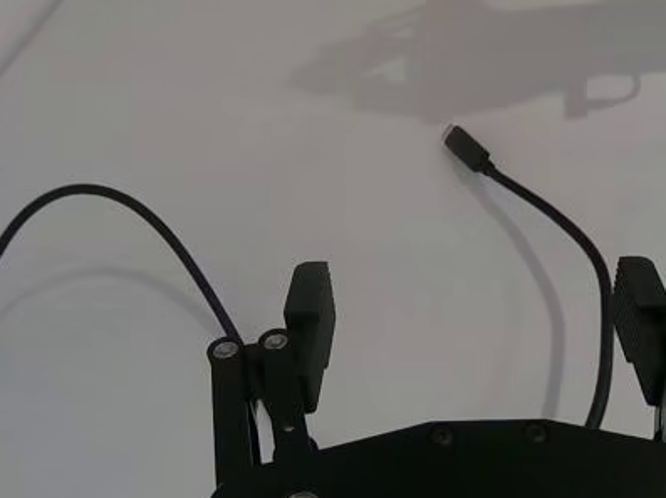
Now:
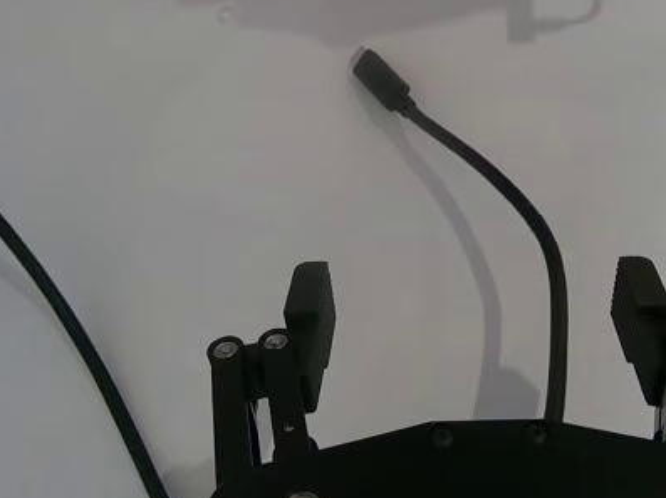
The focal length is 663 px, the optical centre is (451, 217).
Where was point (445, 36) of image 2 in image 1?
[517, 115]
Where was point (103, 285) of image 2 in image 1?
[256, 306]
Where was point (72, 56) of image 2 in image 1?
[229, 136]
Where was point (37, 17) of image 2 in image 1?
[202, 108]
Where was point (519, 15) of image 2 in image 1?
[577, 97]
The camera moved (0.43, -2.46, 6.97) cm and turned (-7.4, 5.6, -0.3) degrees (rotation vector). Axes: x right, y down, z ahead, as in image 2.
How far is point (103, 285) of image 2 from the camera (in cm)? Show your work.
Match in image 1: (256, 306)
Lens distortion: small
Corrected for the turn = (256, 306) rotated by (7.4, -5.6, 0.3) degrees = (185, 220)
Disparity in x = 185 − 103 = 82 px
Pixels from centre = 185 − 451 = -266 px
Depth = (focal length × move right − pixels from centre × move ahead) ÷ disparity = (663 × 0.43 − (-266) × 6.97) ÷ 82 = (285.09 − (-1854.02)) ÷ 82 = 2139.11 ÷ 82 = 26.1 cm
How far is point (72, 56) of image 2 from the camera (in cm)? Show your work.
Match in image 1: (229, 136)
Lens distortion: small
Corrected for the turn = (229, 136) rotated by (7.4, -5.6, 0.3) degrees = (148, 41)
Disparity in x = 148 − 72 = 76 px
Pixels from centre = 148 − 451 = -303 px
Depth = (focal length × move right − pixels from centre × move ahead) ÷ disparity = (663 × 0.43 − (-303) × 6.97) ÷ 76 = (285.09 − (-2111.91)) ÷ 76 = 2397 ÷ 76 = 31.5 cm
